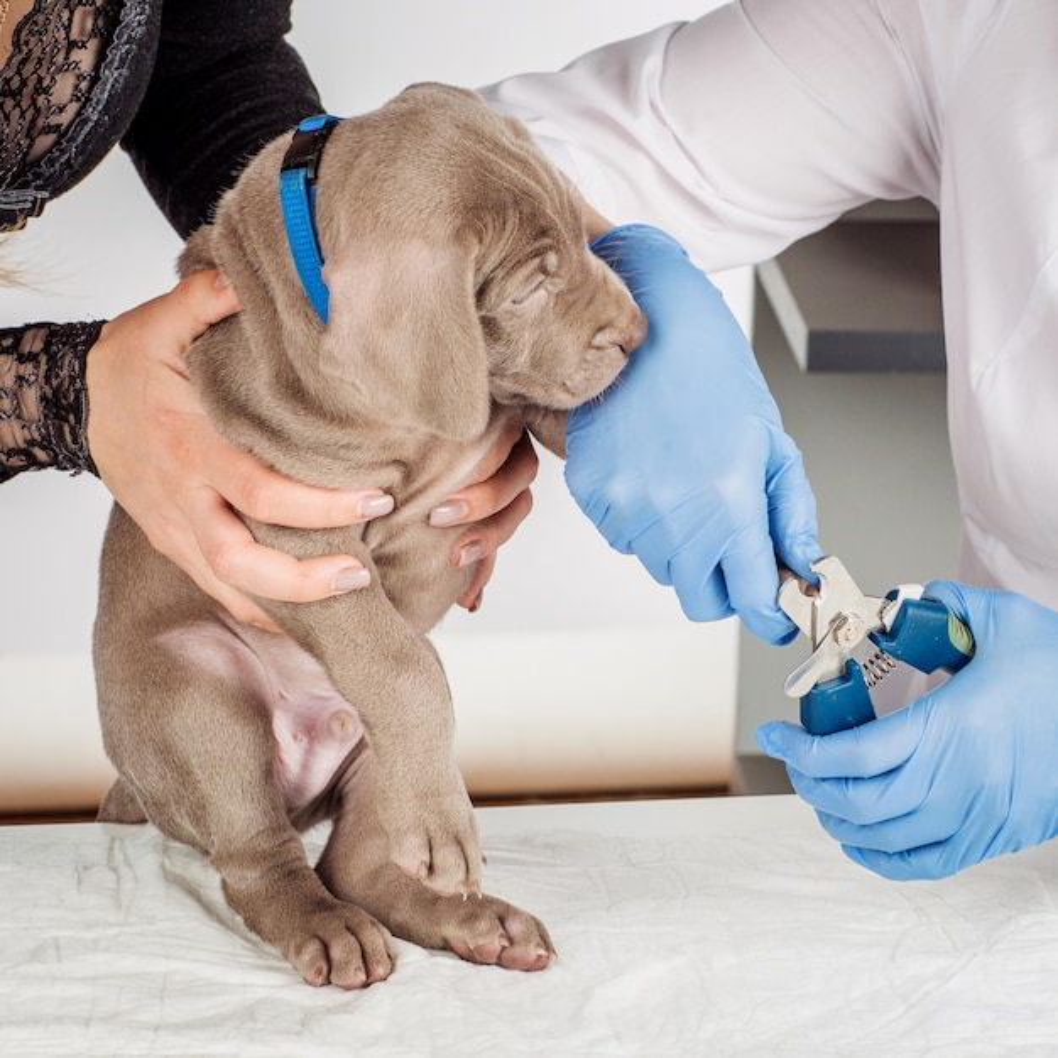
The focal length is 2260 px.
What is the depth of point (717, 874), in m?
1.073
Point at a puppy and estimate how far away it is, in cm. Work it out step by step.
Position in the image: (392, 423)
Endpoints: (278, 943), (447, 92)
Apparent size = √((447 - 278)² + (943 - 92)²) = 868 px
Real size ≈ 36.8 cm
Distance from the camera = focal length × real size / apparent size = 2260 × 36.8 / 868 = 95.8 cm
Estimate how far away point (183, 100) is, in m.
1.136
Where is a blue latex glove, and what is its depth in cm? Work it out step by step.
Position in the image: (692, 448)
Endpoints: (631, 225), (756, 634)
Apparent size = √((756 - 631)² + (634 - 225)²) = 428 px
Real size ≈ 18.1 cm
Distance from the camera = focal length × real size / apparent size = 2260 × 18.1 / 428 = 95.6 cm
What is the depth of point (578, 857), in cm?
109.8
